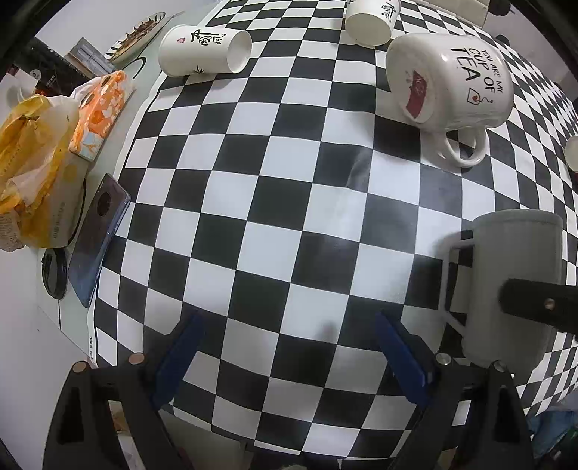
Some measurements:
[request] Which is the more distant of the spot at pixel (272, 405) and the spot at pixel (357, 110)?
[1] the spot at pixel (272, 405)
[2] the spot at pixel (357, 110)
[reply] 2
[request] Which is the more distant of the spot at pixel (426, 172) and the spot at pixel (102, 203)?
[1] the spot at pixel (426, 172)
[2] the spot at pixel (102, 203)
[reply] 2
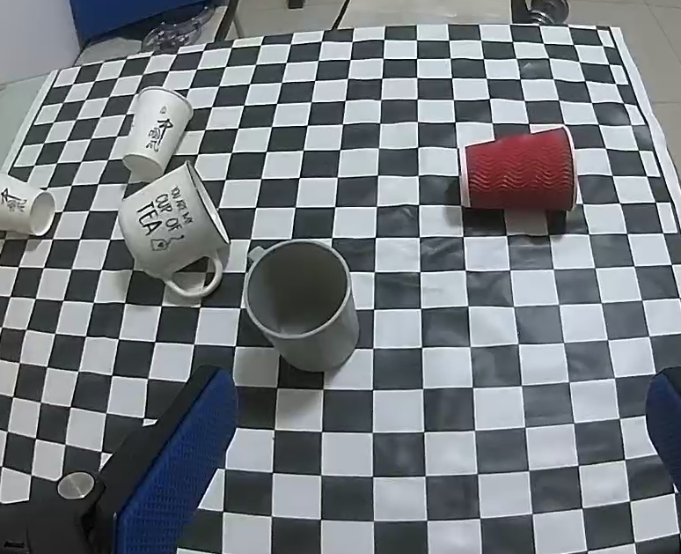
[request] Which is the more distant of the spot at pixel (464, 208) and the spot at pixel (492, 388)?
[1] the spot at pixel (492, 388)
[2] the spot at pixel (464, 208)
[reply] 2
